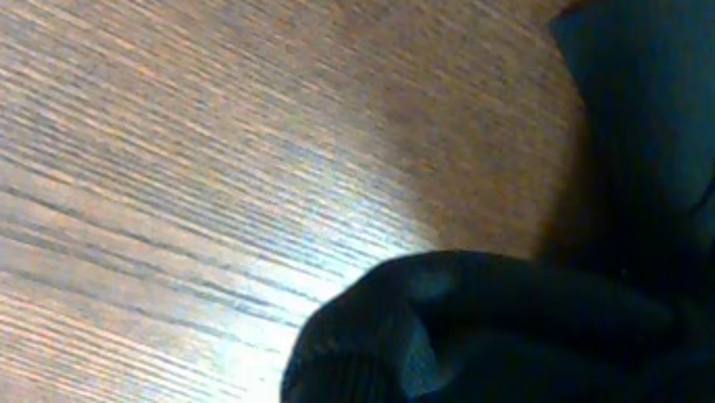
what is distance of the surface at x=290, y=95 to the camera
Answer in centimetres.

16.6 centimetres from the camera.

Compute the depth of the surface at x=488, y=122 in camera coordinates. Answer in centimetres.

Estimated at 17.6 centimetres.

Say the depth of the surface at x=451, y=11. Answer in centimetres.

16.3 centimetres, roughly.

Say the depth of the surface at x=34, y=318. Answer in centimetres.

Approximately 18.1 centimetres.

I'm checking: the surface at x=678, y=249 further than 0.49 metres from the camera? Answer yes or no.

no

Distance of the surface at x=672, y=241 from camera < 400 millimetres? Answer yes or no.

yes

